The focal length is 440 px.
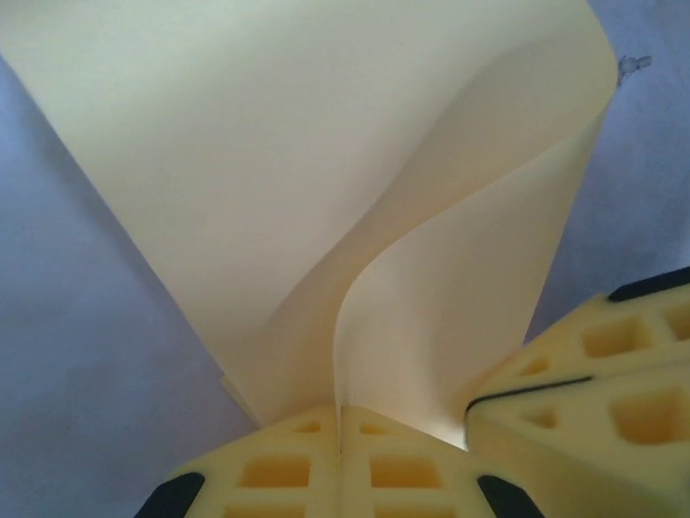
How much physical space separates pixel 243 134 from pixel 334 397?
53mm

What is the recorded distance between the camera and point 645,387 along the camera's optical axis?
2.61 inches

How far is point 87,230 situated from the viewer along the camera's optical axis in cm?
6.7

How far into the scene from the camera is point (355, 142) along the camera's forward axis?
0.082 m

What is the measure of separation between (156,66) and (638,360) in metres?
0.089

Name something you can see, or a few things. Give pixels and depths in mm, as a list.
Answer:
- sheet [324, 184]: 81 mm

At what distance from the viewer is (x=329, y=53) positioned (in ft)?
0.255

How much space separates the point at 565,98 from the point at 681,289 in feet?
0.156

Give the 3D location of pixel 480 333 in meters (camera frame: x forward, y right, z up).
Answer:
(0.100, 0.031, -0.017)

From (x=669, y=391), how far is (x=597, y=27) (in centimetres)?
8.2

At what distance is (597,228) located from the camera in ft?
0.383

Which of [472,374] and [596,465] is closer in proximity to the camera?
[596,465]

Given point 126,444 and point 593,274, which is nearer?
point 126,444

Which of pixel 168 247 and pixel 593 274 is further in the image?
pixel 593 274

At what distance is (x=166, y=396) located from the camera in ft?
0.254

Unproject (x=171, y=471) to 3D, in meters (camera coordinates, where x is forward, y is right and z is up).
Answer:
(0.081, -0.032, -0.040)

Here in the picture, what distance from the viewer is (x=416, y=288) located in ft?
0.299

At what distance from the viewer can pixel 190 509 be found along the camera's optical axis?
55 millimetres
